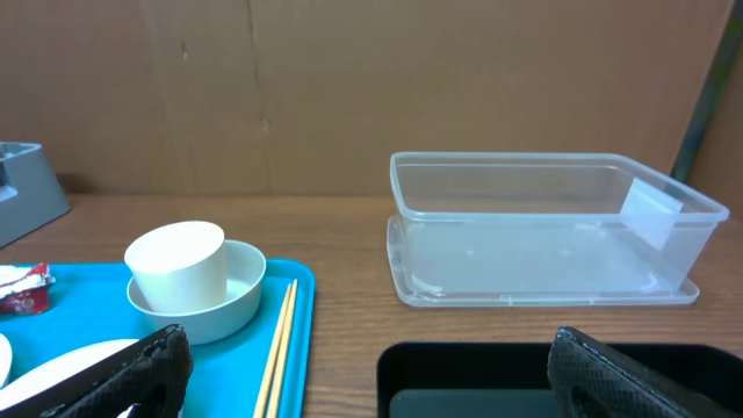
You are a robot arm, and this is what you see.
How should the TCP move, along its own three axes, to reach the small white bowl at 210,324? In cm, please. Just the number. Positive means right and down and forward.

-13.6, 15.3, 17.7

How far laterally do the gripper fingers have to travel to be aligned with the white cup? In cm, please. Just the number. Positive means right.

-16.2

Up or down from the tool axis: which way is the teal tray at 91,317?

down

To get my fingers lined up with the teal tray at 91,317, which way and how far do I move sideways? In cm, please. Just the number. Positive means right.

-27.2

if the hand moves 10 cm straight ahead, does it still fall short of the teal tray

yep

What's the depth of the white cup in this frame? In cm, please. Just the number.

31.5

